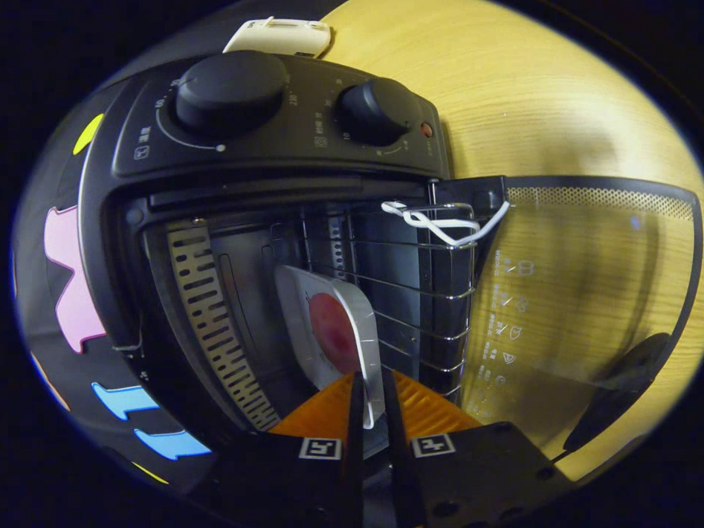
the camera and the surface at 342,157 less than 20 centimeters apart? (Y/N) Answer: Y
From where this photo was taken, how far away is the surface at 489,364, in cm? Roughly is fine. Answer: 14 centimeters from the camera.
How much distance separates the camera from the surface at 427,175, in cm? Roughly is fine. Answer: That's 12 centimeters.
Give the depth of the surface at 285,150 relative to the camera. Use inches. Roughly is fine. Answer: Looks like 3 inches.
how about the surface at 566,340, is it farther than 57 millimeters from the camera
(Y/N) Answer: Y
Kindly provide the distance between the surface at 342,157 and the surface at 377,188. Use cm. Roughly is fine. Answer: ~3 centimeters
